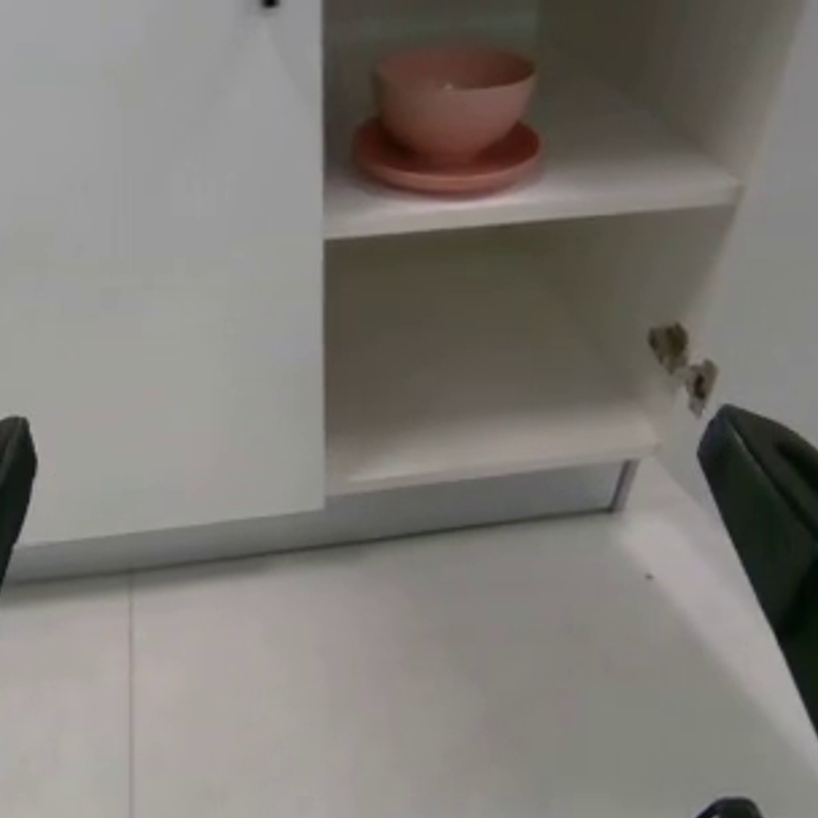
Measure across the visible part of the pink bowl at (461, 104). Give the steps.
Real size ≈ 12.4 cm
Edge pixels: (378, 104), (526, 104)
Size in the image = 526 - 378 = 148 px
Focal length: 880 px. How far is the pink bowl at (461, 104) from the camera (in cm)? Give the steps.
Distance = focal length × real size / size in the image = 880 × 12.4 / 148 = 73.7 cm
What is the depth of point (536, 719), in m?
0.818
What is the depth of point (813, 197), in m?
0.681
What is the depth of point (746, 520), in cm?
11.8
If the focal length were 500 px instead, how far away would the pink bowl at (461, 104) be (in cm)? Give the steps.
Distance = focal length × real size / size in the image = 500 × 12.4 / 148 = 41.9 cm
